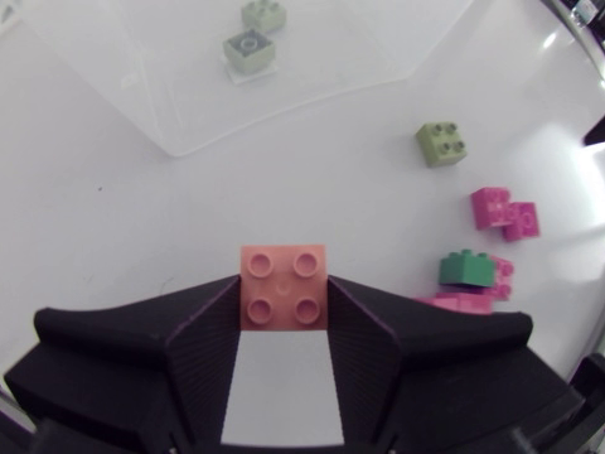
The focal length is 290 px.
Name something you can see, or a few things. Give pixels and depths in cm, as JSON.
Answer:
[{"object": "red brick", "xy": [284, 288], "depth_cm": 9.8}]

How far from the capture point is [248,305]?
0.095 metres

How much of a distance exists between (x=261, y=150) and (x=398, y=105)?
125 millimetres

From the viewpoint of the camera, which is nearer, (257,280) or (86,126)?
(257,280)

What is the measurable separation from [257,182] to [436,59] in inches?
9.09

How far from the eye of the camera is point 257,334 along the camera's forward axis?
0.172 metres

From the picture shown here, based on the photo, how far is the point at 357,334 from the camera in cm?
6.7

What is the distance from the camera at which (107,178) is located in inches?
7.14

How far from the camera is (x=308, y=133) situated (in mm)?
205

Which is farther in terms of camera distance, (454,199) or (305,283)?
(454,199)

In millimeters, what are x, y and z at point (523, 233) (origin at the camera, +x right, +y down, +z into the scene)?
(185, 10, 187)

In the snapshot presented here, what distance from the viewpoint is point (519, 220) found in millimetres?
188

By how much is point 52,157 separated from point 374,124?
28.7 centimetres

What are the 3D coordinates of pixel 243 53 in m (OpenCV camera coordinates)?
(-0.029, -0.088, 0.125)

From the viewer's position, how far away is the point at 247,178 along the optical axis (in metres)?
0.193

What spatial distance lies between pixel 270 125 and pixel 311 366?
0.172m

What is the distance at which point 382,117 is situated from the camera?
0.214 meters
